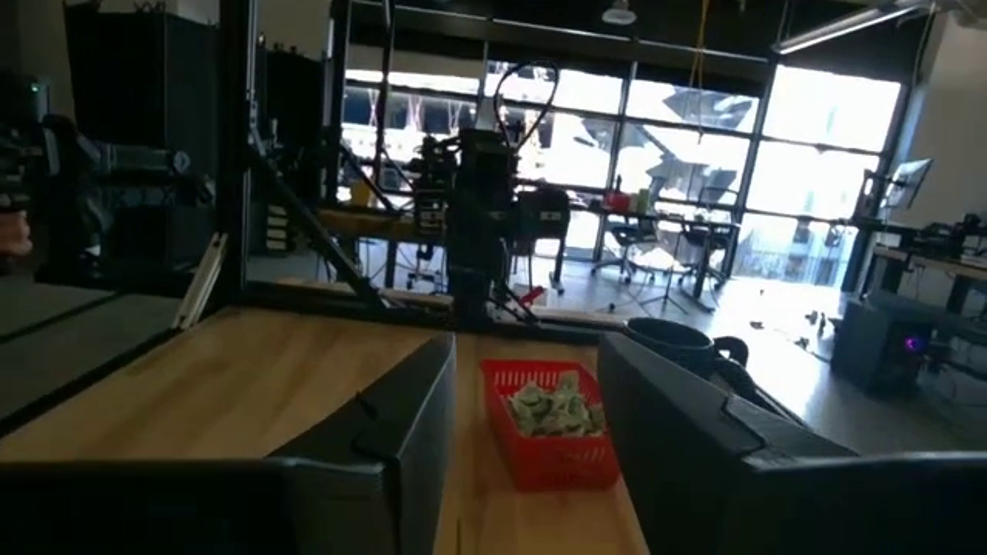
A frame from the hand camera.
Input: need to line up on the red latticed basket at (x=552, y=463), how much each way
Report lengths in millimeters. Tell me briefly.
Output: 39 millimeters right and 224 millimeters down in the tool frame.
Input: How far must the end effector move forward until its tips are level with the red latticed basket? Report lengths in millimeters. Answer in a sentence.
Output: I'd say 225 millimeters.
